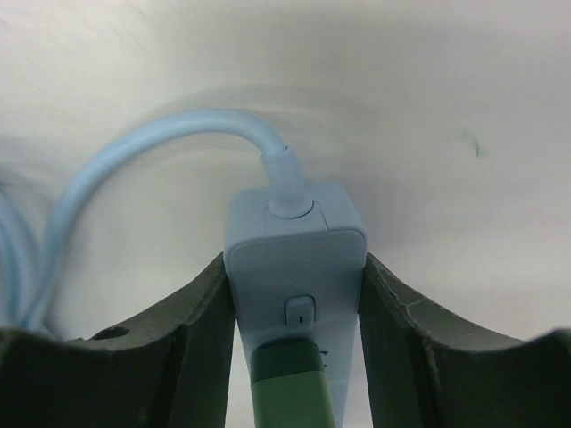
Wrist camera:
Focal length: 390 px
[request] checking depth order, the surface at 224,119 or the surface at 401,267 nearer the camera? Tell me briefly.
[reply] The surface at 224,119 is nearer the lens.
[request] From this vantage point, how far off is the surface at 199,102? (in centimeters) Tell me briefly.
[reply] Somewhere near 12.7cm.
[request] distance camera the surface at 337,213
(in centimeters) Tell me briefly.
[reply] Depth: 11.7cm.
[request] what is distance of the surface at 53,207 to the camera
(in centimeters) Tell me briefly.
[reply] Approximately 14.5cm.
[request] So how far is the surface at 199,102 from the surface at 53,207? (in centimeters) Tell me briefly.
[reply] Close to 6.9cm.
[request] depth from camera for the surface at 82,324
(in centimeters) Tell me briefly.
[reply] Close to 18.5cm.
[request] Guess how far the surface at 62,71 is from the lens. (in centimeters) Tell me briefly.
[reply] Roughly 11.7cm.
